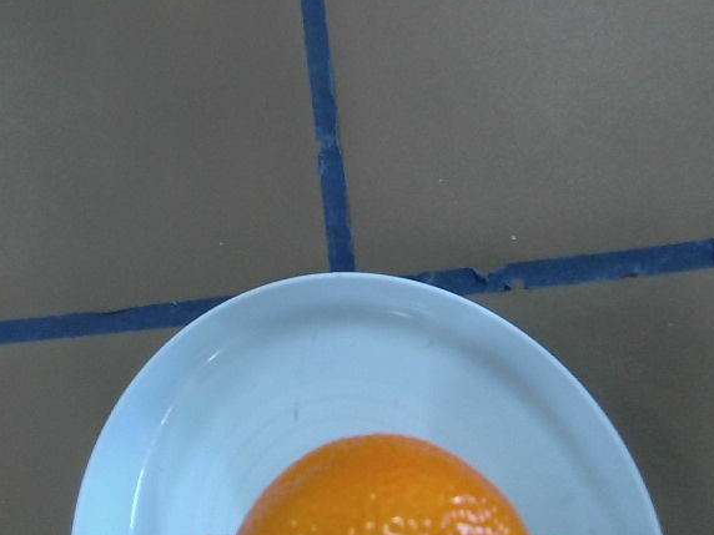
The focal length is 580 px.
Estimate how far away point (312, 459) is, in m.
0.174
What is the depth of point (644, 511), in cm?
16.5
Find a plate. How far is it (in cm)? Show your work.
Pixel: (306, 362)
Edge pixels: (114, 409), (599, 409)
Span in the image = 599 - 114 = 485 px
Real span ~ 16.1 cm
Depth = focal length * real span / span in the image = 580 * 16.1 / 485 = 19.3 cm
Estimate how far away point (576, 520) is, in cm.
17.7
